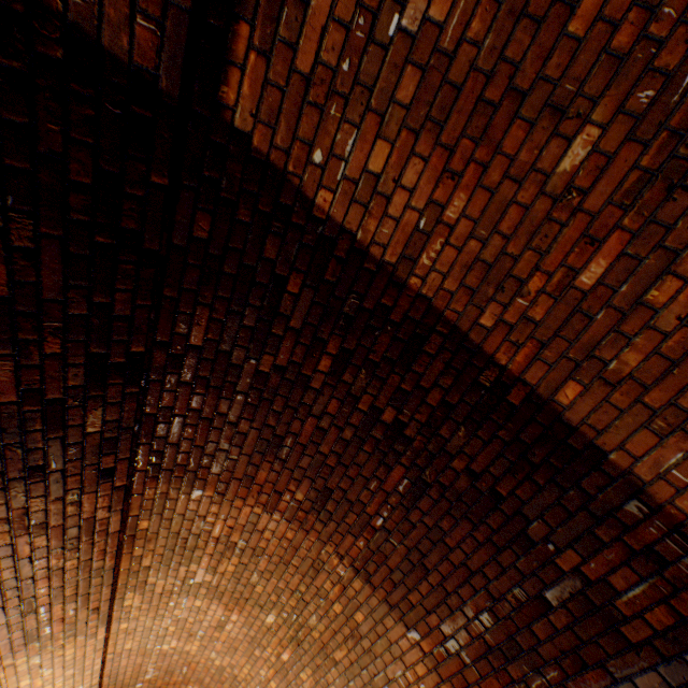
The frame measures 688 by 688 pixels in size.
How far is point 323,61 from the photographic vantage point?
1520 millimetres

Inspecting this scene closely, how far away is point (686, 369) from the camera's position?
1.55 meters

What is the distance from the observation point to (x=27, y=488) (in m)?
2.14

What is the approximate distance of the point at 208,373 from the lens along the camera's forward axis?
2336 mm

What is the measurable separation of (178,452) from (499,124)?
296cm

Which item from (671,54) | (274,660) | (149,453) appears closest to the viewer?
(671,54)

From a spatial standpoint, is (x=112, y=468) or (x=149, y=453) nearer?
(x=112, y=468)

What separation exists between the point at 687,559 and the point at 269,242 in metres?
2.56

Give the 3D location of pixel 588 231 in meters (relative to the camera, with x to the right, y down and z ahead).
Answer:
(1.17, -0.54, 1.65)

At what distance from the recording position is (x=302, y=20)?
4.71 ft

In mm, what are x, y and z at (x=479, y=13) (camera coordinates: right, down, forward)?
(574, -1396, 1453)

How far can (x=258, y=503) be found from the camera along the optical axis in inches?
123

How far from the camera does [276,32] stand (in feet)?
4.72

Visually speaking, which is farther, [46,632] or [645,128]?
[46,632]

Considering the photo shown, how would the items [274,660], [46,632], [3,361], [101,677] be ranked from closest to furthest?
[3,361], [46,632], [274,660], [101,677]

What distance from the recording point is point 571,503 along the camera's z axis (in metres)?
1.91

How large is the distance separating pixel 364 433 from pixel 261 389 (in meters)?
0.82

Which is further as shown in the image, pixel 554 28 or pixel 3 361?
pixel 3 361

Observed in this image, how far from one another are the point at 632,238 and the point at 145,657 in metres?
7.14

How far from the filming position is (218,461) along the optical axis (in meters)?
2.83

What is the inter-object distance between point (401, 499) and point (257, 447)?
3.92 ft

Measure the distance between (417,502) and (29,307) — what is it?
2.57m

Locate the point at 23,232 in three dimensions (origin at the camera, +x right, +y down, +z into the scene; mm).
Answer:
(-1291, -448, 1384)
